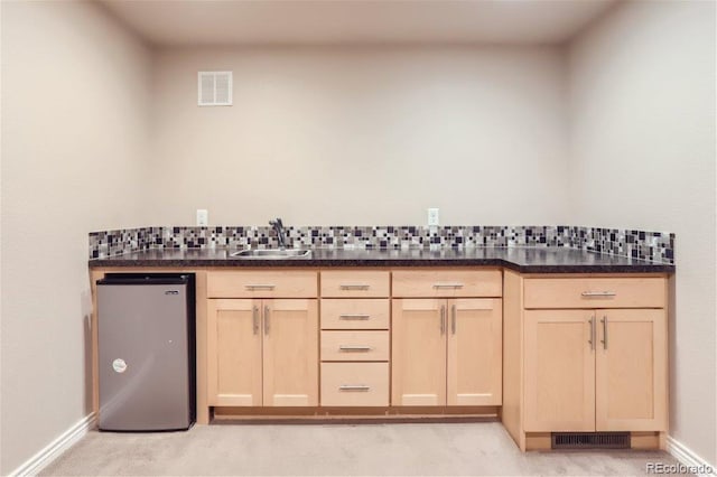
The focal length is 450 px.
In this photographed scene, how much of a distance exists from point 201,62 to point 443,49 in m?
1.61

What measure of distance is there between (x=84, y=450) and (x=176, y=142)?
6.15 feet

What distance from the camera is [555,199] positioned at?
3.04m

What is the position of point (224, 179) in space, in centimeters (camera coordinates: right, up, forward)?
(-90, 39, 303)

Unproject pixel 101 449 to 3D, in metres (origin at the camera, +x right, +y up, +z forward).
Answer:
(-1.23, -1.01, 2.17)

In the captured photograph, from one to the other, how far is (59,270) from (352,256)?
1414 mm

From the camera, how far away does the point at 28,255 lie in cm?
192

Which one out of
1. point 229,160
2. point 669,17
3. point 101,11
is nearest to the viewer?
point 669,17

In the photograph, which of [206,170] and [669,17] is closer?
[669,17]

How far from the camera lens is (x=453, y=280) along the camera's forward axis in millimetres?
2389

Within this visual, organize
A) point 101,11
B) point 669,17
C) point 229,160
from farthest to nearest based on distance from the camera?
point 229,160 > point 101,11 > point 669,17

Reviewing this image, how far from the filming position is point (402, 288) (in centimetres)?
239

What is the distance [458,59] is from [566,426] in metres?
2.27

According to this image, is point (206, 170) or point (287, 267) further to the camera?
point (206, 170)

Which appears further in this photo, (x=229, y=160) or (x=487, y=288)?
(x=229, y=160)

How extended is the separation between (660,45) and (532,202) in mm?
1163

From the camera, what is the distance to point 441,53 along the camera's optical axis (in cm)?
300

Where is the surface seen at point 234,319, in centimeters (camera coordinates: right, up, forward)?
(-66, -43, 240)

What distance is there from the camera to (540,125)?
9.95 ft

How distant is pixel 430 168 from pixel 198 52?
173 cm

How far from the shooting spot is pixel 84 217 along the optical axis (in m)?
2.32

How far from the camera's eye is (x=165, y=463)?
6.73ft

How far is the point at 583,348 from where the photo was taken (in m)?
2.09
